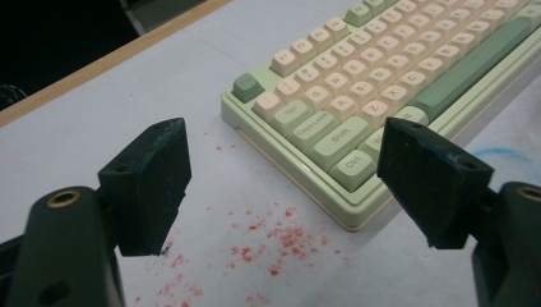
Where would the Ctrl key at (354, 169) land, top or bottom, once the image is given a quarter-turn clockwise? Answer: bottom
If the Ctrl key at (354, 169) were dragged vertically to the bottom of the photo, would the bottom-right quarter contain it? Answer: yes
